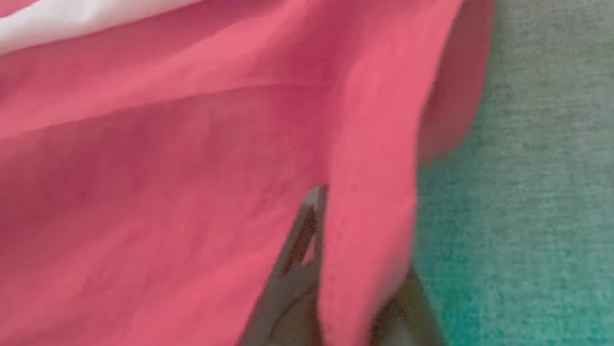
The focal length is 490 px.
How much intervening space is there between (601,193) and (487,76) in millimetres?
38

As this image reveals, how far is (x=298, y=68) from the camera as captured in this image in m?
0.120

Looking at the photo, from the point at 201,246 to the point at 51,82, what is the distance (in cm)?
7.9

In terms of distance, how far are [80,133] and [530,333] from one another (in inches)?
4.56

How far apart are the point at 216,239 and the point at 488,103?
7.2 centimetres

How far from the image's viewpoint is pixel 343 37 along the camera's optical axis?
0.118 metres

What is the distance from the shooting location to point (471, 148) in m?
0.111

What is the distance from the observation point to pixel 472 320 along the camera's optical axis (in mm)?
97

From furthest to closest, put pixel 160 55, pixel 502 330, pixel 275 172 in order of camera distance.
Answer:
1. pixel 160 55
2. pixel 275 172
3. pixel 502 330

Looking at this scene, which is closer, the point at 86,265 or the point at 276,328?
the point at 276,328

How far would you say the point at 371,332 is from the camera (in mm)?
71

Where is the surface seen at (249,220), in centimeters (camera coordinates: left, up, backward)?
(1.3, -1.1, -11.6)

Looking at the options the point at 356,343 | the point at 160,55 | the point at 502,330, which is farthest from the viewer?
the point at 160,55

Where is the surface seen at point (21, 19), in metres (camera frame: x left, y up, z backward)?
(0.088, 0.048, -0.155)

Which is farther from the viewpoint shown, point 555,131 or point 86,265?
point 86,265

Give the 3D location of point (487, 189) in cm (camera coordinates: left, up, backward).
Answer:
(-4.0, -0.4, -10.6)

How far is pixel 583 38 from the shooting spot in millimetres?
111

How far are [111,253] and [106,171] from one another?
21 millimetres

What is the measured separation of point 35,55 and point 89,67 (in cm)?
2.1

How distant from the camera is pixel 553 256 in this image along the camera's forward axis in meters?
0.096

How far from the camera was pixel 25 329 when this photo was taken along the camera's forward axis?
0.413ft

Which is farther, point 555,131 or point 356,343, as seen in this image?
point 555,131

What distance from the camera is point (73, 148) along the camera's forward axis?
13.1cm
